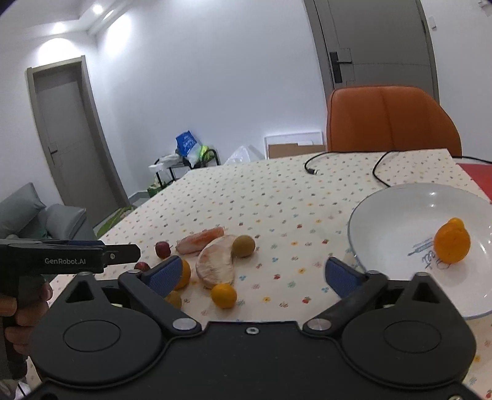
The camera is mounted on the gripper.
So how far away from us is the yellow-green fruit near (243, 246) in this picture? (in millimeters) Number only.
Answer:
261
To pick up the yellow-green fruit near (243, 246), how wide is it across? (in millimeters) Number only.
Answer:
27
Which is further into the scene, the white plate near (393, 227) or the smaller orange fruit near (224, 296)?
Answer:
white plate
